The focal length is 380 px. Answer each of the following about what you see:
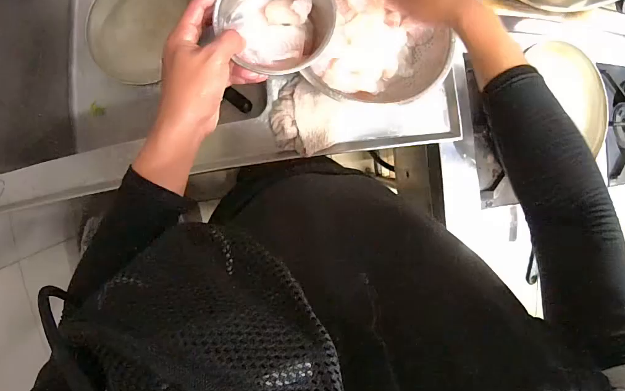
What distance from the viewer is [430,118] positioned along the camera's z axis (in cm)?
56.0

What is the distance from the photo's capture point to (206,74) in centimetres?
30.9

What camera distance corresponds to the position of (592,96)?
60.0 centimetres

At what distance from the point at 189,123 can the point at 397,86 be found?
0.30 metres

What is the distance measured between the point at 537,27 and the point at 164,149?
3.132 feet

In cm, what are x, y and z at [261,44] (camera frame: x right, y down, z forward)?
(-5.7, -16.1, 38.5)

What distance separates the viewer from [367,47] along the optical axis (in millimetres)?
481

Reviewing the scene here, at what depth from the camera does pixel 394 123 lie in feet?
1.81

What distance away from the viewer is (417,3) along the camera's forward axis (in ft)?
1.20

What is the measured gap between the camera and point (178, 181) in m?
0.34

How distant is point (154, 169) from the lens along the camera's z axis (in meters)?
0.32

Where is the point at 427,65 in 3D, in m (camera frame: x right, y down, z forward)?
(0.157, -0.182, 0.494)

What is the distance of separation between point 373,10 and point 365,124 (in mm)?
165

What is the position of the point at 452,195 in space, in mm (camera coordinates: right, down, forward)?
(260, 0, 677)

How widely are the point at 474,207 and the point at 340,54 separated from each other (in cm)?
39.9

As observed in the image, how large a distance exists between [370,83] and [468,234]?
1.202 ft

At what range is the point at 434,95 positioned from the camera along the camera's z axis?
0.55m
